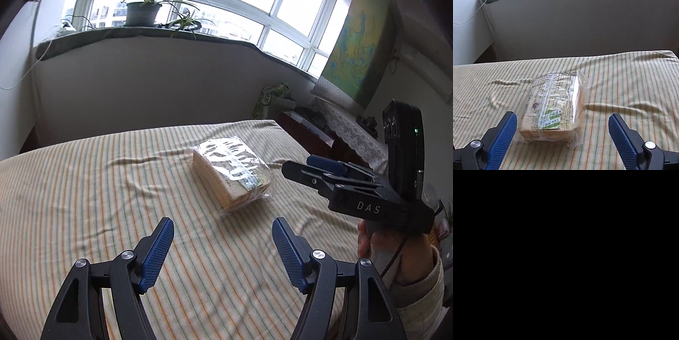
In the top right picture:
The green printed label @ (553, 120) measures 0.022 m across.
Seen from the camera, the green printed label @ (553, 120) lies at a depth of 0.177 m.
